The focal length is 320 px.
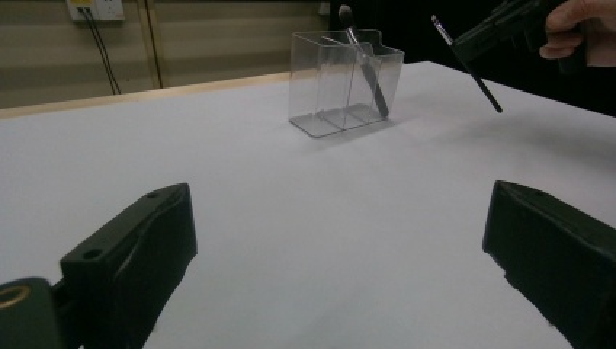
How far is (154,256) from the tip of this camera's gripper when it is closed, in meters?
0.062

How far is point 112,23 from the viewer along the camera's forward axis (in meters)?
1.204

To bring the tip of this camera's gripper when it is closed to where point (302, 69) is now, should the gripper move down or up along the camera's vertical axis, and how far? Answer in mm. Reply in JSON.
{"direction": "up", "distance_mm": 120}

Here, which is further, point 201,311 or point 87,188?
point 87,188

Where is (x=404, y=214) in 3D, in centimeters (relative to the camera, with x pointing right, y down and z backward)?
(7.9, 3.3, -25.9)

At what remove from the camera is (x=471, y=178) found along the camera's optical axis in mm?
315

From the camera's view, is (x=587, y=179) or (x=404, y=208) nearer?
(x=404, y=208)

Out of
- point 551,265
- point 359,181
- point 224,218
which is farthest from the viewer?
point 359,181

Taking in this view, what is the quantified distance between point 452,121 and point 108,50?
134.1 cm

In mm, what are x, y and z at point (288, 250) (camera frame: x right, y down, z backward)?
(-14, 52, -217)

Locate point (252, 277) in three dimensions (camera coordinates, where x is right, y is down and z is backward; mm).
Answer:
(-35, 64, -196)

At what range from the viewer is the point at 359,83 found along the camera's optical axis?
1.144 feet

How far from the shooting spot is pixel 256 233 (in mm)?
228

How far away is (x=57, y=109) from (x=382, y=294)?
18.03 inches

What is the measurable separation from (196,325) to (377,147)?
252 millimetres

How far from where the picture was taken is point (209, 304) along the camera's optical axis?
179 mm

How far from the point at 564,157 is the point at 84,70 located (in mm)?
1491

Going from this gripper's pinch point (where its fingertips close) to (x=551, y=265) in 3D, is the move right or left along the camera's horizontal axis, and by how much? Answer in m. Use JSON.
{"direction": "right", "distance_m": 0.044}

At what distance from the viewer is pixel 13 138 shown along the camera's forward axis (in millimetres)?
303

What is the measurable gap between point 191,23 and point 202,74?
22.9 cm

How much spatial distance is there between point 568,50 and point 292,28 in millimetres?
1548

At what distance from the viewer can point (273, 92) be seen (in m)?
0.464

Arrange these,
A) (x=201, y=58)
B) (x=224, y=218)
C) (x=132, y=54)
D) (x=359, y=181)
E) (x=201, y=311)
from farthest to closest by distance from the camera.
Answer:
(x=201, y=58), (x=132, y=54), (x=359, y=181), (x=224, y=218), (x=201, y=311)

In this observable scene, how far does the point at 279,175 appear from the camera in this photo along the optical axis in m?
0.290

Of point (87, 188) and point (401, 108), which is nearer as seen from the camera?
point (87, 188)

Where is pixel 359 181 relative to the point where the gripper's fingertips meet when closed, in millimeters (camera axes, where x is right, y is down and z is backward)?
(38, -2, -180)

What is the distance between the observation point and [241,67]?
162.2cm
